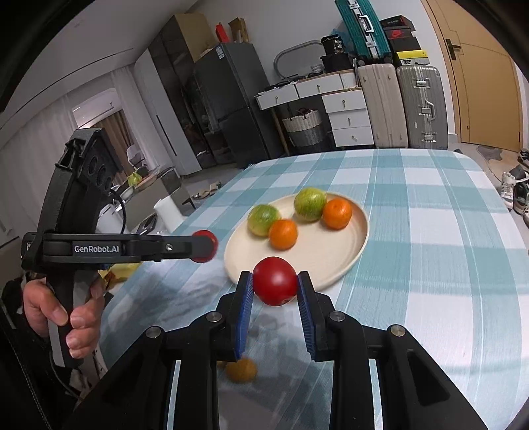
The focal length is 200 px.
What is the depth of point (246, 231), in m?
0.325
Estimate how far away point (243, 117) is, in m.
1.802
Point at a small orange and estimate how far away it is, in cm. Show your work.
Position in the image: (337, 215)
Edge pixels: (323, 210), (351, 217)
Size in the image = √((351 - 323)² + (217 - 210)²) = 29 px
Real size ≈ 3.8 cm
Depth = focal length × real size / size in the image = 200 × 3.8 / 29 = 26.2 cm
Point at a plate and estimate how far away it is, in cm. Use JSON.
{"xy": [324, 253], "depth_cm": 24.8}
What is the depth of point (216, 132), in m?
2.269
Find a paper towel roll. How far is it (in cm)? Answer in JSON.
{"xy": [166, 208], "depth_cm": 62.1}
